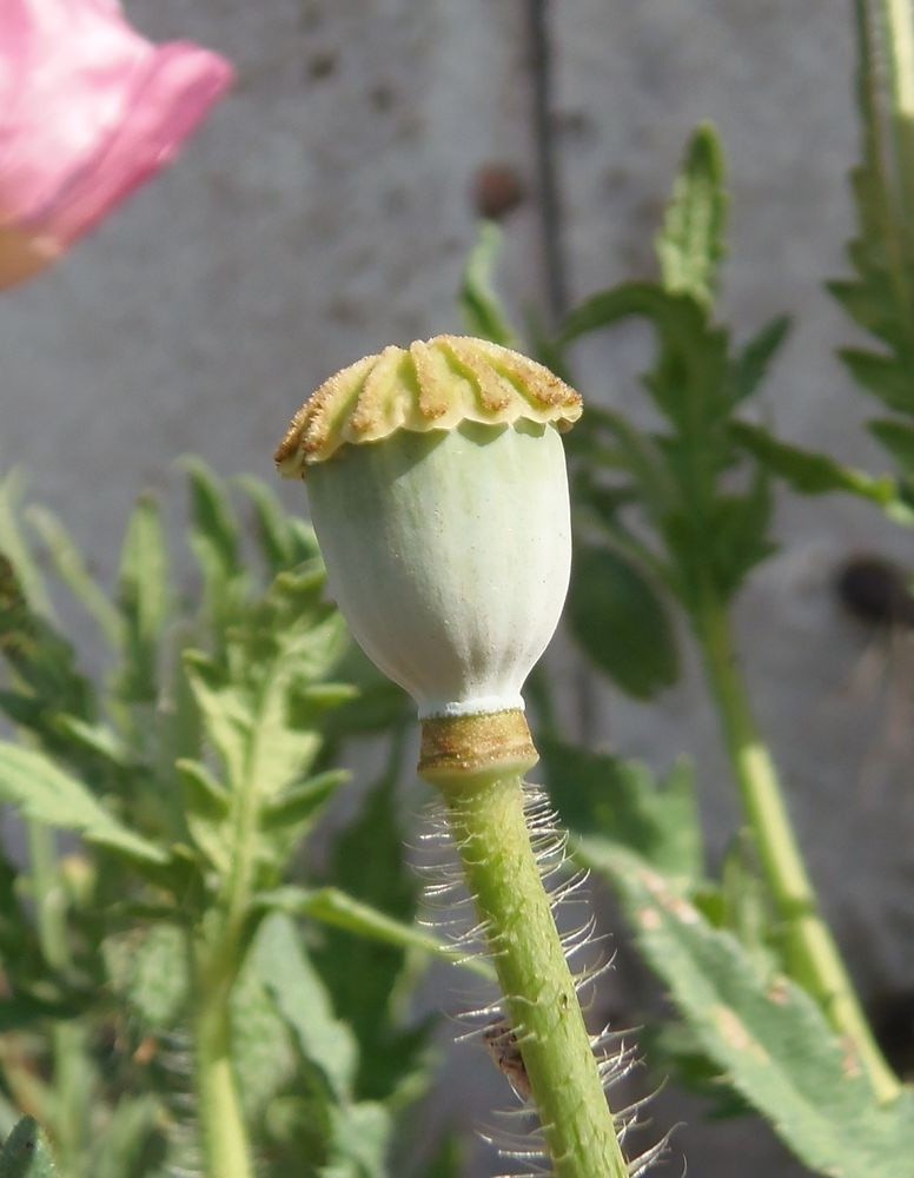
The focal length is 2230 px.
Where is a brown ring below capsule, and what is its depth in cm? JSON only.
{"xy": [475, 747], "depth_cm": 12.7}
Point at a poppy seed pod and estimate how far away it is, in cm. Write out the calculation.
Position in the image: (442, 513)
Edge pixels: (417, 343), (474, 714)
Apparent size = √((474 − 417)² + (714 − 343)²) = 375 px
True size ≈ 2.1 cm
Depth = focal length × true size ÷ apparent size = 2230 × 2.1 ÷ 375 = 12.5 cm
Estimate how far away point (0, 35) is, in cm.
17.1
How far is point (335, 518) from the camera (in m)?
0.126
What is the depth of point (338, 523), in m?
0.125
